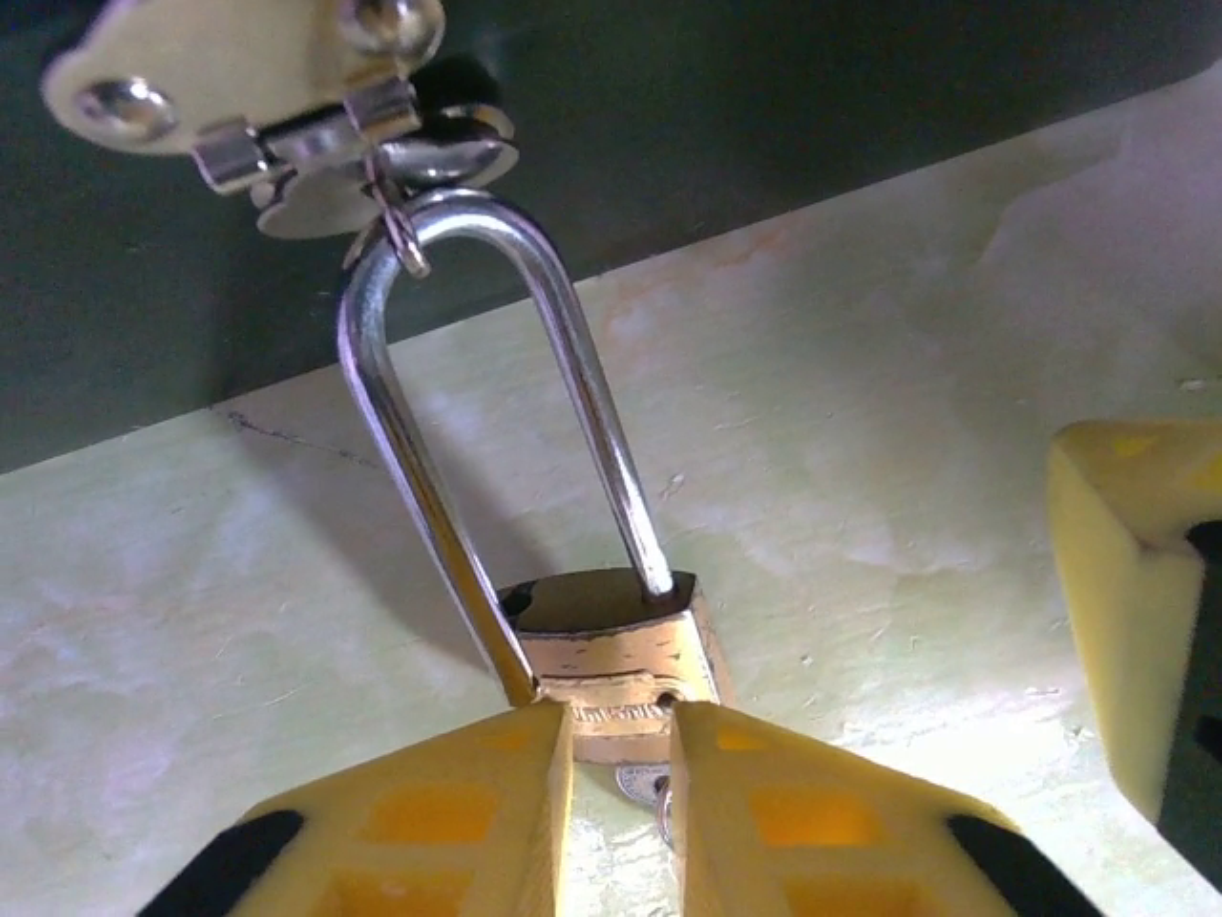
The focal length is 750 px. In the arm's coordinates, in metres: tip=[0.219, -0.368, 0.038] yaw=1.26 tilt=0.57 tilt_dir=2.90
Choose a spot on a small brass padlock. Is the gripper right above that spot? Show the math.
Small brass padlock: pixel (615, 646)
Where the gripper would land: (619, 690)
Offset right in the picture ≈ -0.001 m
Offset up in the picture ≈ 0.005 m
Picture right, in the arm's axes = (cos(yaw), sin(yaw)) = (cos(1.26), sin(1.26)) = (0.306, 0.952)
Picture up, in the arm's axes = (-sin(yaw), cos(yaw)) = (-0.952, 0.306)
Move = offset right × picture right + offset up × picture up = -0.001 × (0.306, 0.952) + 0.005 × (-0.952, 0.306) = (-0.005, 0.001) m
New position = tip + move = (0.219, -0.368) + (-0.005, 0.001) = (0.214, -0.367) m
Length of the move = √((-0.005)² + 0.001²) = 0.005 m
Lined up (within 0.02 m)? 0.005 < 0.02, so yes
